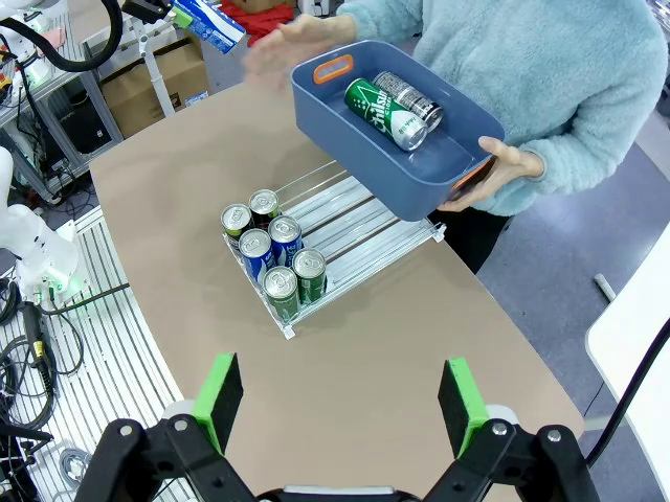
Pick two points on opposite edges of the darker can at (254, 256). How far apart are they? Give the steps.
Physical span ≈ 4.4 cm
Edges: (244, 258), (272, 253)
Span in pixels = √((272 − 244)² + (258 − 253)²) = 28 px
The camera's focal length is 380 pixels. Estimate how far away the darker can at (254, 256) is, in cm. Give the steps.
Depth = focal length × physical span ÷ span in pixels = 380 × 4.4 ÷ 28 = 59.7 cm
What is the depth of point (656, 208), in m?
1.992
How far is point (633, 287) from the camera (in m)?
0.745
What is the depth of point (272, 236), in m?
0.590
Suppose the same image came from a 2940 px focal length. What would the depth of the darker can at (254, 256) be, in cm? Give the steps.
Depth = focal length × physical span ÷ span in pixels = 2940 × 4.4 ÷ 28 = 462.0 cm
